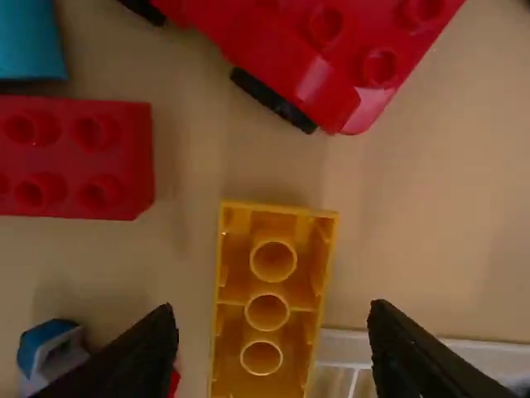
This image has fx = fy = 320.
(1) Relative to the gripper's fingertips, which is closer, the yellow block seen at (267, 311) or the red block seen at (79, 158)?
Solution: The yellow block.
(2) If the red block seen at (79, 158) stays put, which way does the red car go to reach it, right or left?
Solution: Left.
(3) The direction from the red car to the red block seen at (79, 158) in the image: down or up?
Solution: Down.
